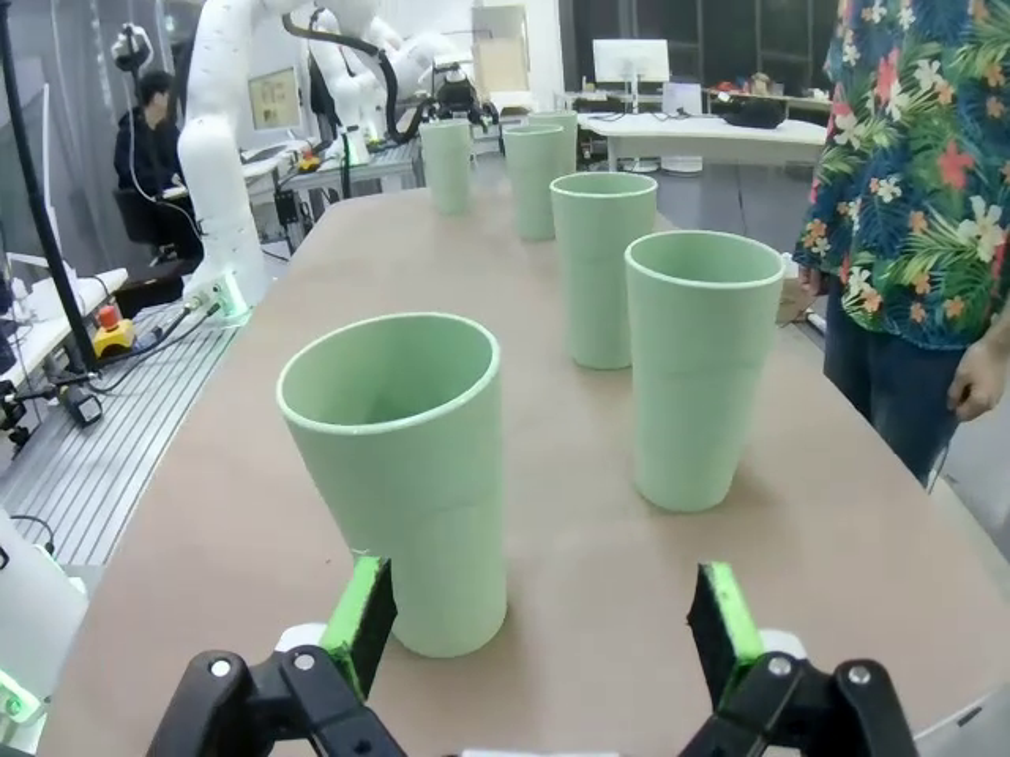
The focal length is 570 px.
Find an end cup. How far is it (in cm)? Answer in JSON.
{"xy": [406, 475], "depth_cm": 19.5}
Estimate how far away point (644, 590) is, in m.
0.307
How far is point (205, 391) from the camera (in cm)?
54.1
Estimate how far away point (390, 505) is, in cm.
20.3
